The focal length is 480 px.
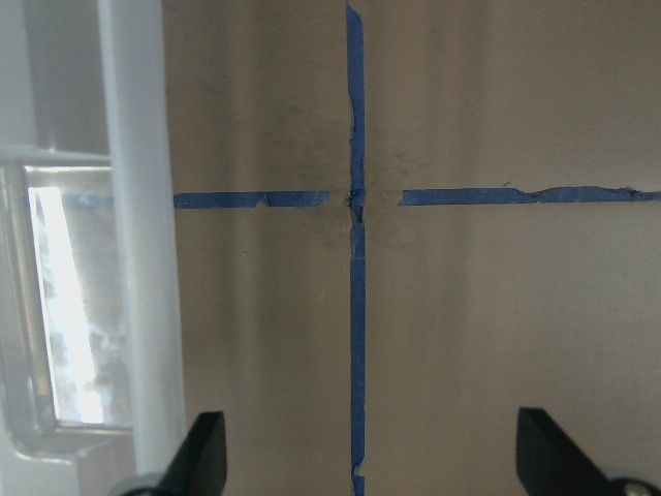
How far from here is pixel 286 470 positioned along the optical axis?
1.143 ft

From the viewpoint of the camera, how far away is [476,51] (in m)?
0.29

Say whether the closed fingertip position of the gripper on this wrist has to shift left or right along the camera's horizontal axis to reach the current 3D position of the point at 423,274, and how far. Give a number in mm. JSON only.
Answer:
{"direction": "right", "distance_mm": 47}

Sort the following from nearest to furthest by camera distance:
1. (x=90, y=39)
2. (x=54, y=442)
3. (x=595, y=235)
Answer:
(x=90, y=39) → (x=595, y=235) → (x=54, y=442)

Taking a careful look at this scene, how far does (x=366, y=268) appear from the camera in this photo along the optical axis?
316mm

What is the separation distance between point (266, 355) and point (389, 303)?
0.302 ft

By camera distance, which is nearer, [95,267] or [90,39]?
[90,39]

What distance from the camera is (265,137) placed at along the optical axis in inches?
11.72

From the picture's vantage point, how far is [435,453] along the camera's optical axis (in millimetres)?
347

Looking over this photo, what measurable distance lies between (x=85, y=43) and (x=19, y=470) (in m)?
0.29

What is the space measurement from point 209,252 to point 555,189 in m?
0.23

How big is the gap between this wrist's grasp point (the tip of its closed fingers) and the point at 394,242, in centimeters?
16.7

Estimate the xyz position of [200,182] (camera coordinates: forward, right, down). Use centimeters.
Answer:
(30.3, -8.6, -4.0)

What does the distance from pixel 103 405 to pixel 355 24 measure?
1.001ft

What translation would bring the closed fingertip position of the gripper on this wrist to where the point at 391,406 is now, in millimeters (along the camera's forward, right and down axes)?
(179, 28, 55)

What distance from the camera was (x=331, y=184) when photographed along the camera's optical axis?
0.998 ft

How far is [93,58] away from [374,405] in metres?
0.29

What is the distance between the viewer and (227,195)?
305 mm

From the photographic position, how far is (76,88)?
0.953 ft

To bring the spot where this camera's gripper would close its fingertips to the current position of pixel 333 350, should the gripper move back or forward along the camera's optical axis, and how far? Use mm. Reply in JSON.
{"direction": "forward", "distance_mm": 169}

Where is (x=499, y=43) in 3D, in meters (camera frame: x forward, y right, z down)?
(0.287, 0.098, -0.121)

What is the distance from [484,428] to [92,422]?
280mm

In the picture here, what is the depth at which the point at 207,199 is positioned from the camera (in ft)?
1.00

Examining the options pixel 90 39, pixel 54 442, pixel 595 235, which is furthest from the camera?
pixel 54 442

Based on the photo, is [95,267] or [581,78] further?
[95,267]

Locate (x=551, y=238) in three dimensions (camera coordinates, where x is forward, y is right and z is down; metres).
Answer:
(0.313, 0.140, -0.004)

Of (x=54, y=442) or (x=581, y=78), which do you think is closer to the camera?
(x=581, y=78)
